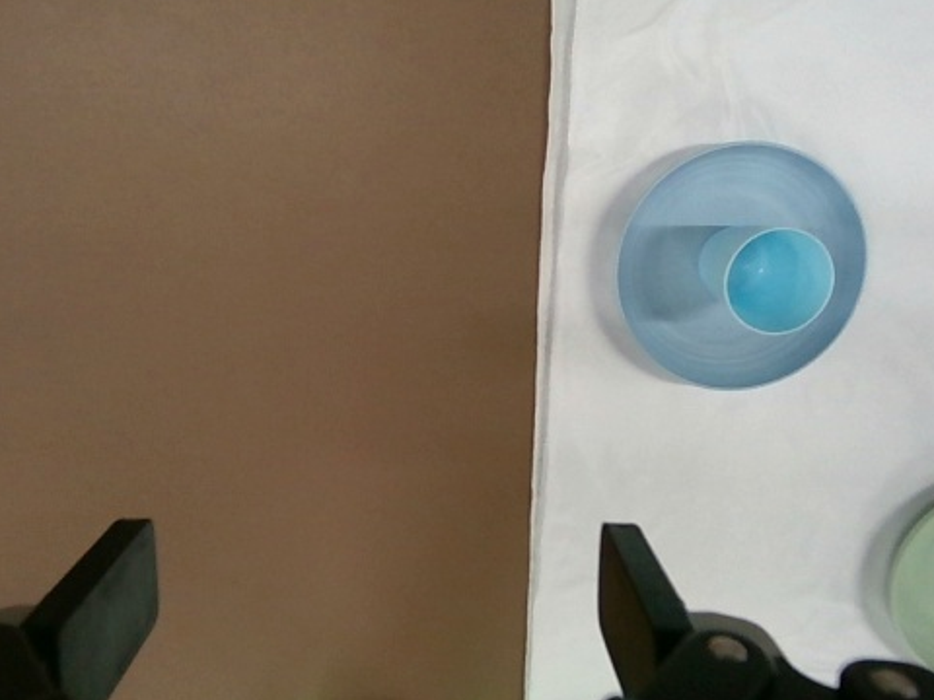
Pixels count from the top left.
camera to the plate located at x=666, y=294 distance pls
0.606 metres
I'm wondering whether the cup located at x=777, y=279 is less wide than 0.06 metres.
no
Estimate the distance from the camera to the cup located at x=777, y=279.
0.564 metres
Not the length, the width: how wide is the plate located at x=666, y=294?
0.199 metres
